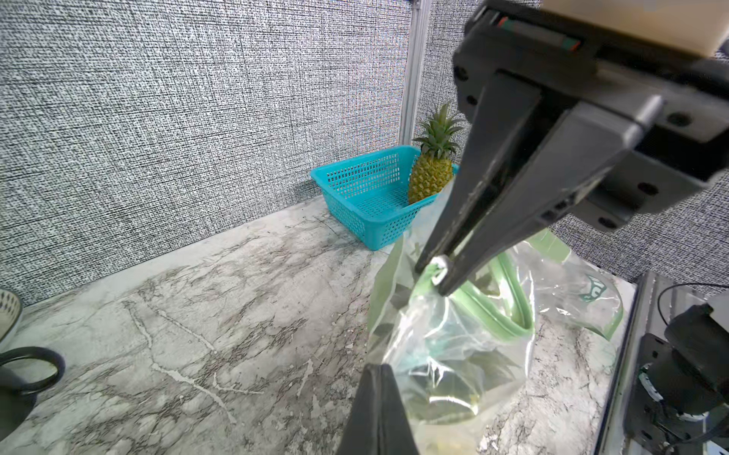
hand lateral shift for the green zip strip at (497, 322) (meters; positive means left) = -0.059
remaining TCP advance to the green zip strip at (497, 322) (meters) = 0.028
